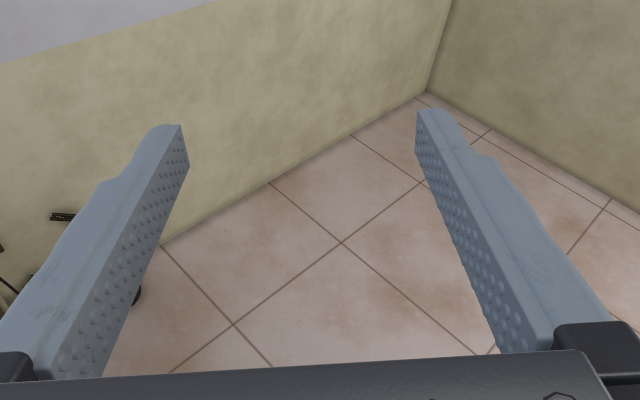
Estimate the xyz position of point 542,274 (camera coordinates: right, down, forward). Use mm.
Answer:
(42, 14, 89)

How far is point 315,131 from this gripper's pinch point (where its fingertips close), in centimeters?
182.0

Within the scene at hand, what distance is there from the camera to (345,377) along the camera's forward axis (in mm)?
61

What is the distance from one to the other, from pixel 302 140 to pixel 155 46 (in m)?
0.832

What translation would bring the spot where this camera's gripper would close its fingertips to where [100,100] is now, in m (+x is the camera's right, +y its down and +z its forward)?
(-0.537, -0.225, 1.001)

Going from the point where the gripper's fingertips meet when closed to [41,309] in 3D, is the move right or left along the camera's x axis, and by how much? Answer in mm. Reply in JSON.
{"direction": "left", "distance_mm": 45}

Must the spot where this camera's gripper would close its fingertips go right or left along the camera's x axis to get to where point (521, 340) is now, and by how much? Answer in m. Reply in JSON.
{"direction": "right", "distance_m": 0.043}

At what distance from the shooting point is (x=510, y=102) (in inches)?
86.62

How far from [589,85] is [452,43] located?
0.646 m

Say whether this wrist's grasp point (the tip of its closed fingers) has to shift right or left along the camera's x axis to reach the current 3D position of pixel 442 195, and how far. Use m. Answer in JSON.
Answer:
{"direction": "right", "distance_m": 0.041}

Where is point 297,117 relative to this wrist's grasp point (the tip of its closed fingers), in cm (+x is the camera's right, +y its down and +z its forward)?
(-8.0, -29.6, 164.9)

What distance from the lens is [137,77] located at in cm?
120.5

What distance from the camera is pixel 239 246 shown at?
1.693 m

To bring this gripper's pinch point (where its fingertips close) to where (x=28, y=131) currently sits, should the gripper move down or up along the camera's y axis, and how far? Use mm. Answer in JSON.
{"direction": "up", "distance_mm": 135}

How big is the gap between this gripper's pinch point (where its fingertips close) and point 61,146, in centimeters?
118.4

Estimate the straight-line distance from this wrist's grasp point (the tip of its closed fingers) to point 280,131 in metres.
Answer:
1.645

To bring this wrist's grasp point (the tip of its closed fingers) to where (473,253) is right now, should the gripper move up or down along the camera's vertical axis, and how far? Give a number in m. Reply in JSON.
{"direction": "down", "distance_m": 0.034}

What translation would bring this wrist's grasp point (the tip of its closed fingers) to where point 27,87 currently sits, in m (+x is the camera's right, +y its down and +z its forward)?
(-0.628, -0.222, 0.856)

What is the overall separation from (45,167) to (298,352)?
866mm

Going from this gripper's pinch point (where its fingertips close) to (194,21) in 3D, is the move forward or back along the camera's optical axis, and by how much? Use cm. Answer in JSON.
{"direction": "forward", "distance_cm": 106.5}
